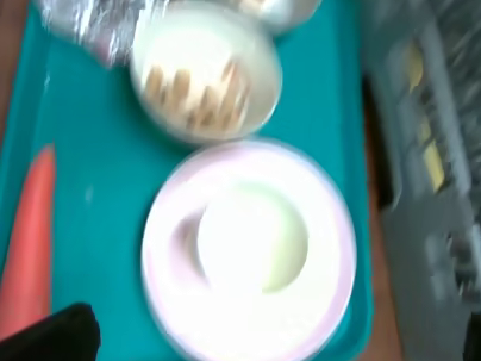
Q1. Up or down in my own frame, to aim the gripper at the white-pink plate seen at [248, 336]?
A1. In the gripper frame, pointing straight at the white-pink plate seen at [248, 336] requires the gripper to move down.

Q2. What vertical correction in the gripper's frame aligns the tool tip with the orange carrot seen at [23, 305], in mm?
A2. The gripper's vertical error to the orange carrot seen at [23, 305], expressed in its own frame, is 96 mm down.

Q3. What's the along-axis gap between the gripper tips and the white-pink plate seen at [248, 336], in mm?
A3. Measured along the approach axis, the fingertips are short of the white-pink plate seen at [248, 336] by 155 mm.

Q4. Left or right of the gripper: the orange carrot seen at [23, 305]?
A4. The side of the gripper that the orange carrot seen at [23, 305] is on is the left.

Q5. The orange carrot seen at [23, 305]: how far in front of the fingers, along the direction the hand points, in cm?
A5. Along where the gripper points, the separation between its tips and the orange carrot seen at [23, 305] is 10.7 cm.

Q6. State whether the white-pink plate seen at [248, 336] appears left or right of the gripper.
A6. To bring the tool in line with the white-pink plate seen at [248, 336], nudge it left.

